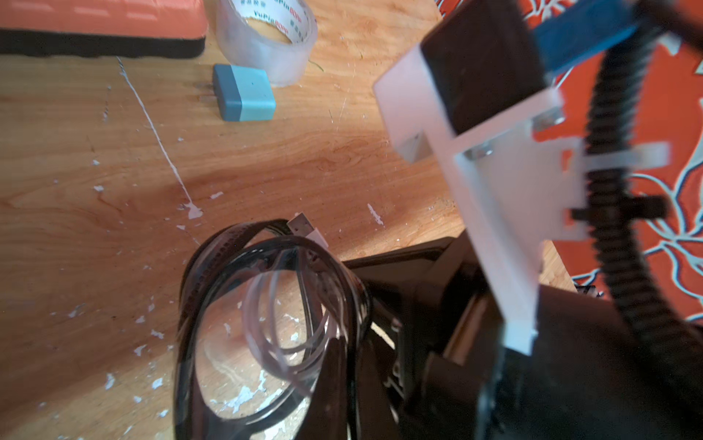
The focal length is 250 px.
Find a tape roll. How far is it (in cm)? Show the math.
Location: (247, 49)
Edge pixels: (218, 43), (314, 43)
Size in pixels = 314 − 218 = 96 px
Real size ≈ 9.3 cm
Distance = focal length × real size ÷ size in pixels = 250 × 9.3 ÷ 96 = 24.2 cm
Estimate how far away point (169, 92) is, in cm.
21.3
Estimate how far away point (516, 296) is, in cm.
7.0
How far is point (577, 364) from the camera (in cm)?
6.9
